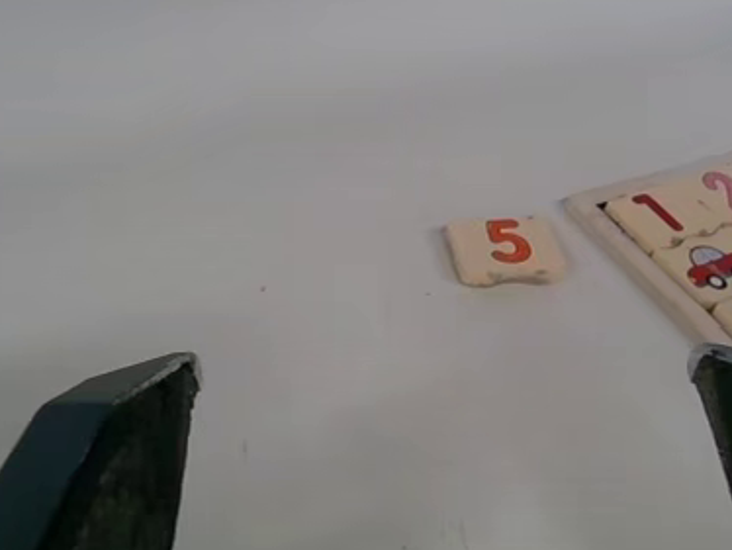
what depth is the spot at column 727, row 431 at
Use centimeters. 9.4 centimeters from the camera.
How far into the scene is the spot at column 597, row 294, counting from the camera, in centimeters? The spot at column 597, row 294 sits about 24.4 centimeters away.
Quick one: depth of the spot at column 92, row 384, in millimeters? Approximately 86 millimeters.
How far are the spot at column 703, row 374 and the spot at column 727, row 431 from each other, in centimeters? About 0.9 centimeters apart.
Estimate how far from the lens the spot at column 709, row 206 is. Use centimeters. I'd estimate 28.0 centimeters.
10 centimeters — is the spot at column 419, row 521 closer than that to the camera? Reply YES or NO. NO
